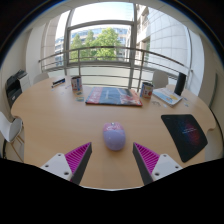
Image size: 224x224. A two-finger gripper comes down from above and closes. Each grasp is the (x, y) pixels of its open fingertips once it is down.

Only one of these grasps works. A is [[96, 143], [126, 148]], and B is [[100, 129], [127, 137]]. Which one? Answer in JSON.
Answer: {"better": "B", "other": "slips"}

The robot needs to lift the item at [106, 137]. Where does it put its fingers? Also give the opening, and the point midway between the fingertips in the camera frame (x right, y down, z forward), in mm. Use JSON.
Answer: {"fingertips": [[99, 136], [127, 136]], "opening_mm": 86, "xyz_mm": [5, 75, 259]}

